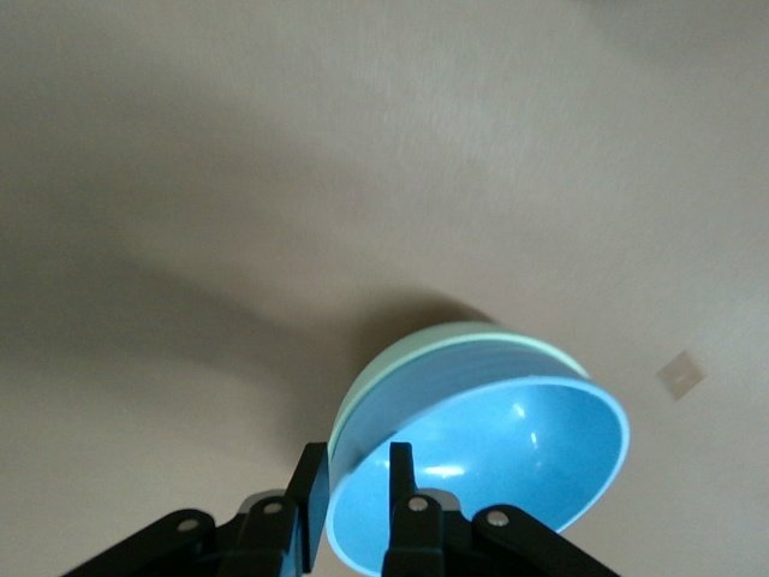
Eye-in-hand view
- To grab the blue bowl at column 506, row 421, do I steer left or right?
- I'd say right.
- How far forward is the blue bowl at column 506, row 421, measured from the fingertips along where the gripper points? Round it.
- Roughly 8cm ahead of the tips.
